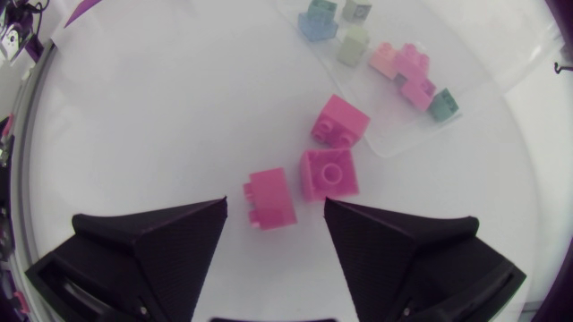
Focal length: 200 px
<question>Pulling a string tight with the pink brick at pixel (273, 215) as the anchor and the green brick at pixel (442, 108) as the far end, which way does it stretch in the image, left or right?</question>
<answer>Right.</answer>
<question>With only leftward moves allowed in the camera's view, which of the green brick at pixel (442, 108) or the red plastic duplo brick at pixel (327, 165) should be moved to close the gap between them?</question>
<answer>The green brick.</answer>
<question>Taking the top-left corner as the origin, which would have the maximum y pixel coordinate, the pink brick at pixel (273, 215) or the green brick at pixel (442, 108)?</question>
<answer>The pink brick.</answer>
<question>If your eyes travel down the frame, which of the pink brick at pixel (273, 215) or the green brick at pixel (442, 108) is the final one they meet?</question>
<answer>The pink brick.</answer>
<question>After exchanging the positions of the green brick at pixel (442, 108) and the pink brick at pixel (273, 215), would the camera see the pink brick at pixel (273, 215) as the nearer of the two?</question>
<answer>No.</answer>
